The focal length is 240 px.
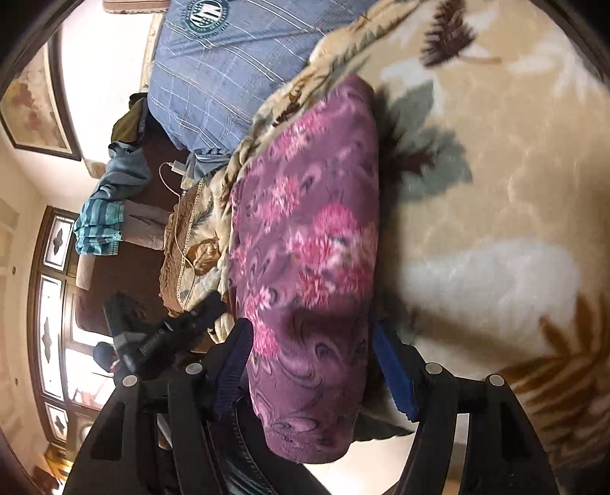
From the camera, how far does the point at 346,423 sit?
114mm

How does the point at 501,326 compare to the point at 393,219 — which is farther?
the point at 393,219

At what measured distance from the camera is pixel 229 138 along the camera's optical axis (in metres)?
0.560

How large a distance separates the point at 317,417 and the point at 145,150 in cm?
100.8

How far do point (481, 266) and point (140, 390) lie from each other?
0.159 metres

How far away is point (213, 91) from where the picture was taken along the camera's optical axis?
438 mm

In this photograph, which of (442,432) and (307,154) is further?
(307,154)

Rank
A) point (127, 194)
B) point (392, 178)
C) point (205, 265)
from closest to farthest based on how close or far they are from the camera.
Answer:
point (392, 178) → point (205, 265) → point (127, 194)

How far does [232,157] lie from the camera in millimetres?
486

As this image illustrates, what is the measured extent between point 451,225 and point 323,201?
78mm

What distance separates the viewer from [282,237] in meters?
0.156

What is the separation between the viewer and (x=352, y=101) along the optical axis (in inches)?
5.37

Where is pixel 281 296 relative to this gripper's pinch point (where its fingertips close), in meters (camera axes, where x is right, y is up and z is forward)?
(-0.017, 0.015, 0.004)

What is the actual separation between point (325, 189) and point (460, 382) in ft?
0.418

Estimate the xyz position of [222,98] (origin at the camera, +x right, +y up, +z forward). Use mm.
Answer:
(-218, 404, 452)

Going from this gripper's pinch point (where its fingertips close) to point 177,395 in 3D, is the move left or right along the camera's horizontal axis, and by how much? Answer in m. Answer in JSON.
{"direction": "left", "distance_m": 0.044}

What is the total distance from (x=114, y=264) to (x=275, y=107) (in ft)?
2.312

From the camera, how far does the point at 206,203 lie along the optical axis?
22.28 inches

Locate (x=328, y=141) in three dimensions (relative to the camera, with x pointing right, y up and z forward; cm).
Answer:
(1.3, 8.4, 15.1)

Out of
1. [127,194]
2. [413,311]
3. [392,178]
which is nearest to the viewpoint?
[413,311]

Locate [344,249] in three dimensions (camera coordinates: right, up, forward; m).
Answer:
(0.019, 0.005, 0.124)

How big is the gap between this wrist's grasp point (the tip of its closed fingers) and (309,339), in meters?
0.012

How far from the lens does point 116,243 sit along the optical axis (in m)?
0.585

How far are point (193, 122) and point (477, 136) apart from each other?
2.354 feet

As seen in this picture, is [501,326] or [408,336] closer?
[501,326]

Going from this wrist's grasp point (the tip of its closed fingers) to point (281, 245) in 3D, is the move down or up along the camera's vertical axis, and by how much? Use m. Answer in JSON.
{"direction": "up", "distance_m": 0.046}

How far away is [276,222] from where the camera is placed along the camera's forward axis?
0.173 m
